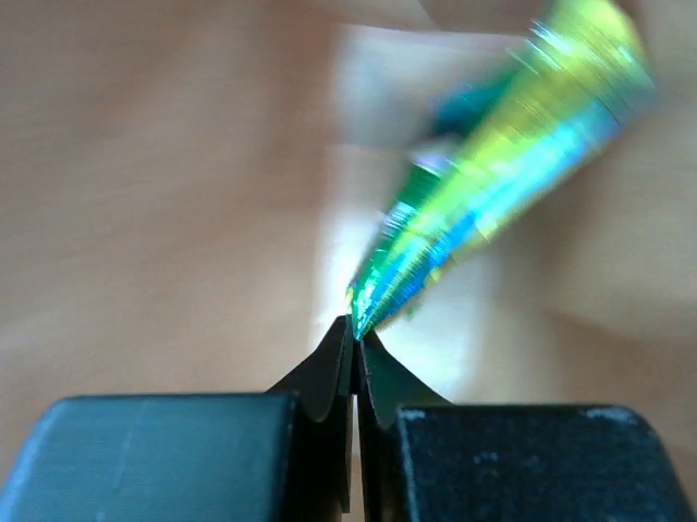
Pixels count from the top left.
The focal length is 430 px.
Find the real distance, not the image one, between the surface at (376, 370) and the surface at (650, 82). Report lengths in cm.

around 24.9 cm

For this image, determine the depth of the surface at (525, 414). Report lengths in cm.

around 3.3 cm

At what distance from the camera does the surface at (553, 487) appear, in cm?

around 3.0 cm

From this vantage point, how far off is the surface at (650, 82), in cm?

around 23.7 cm

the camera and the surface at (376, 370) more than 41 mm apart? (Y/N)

Y

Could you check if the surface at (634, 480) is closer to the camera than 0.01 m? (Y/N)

N

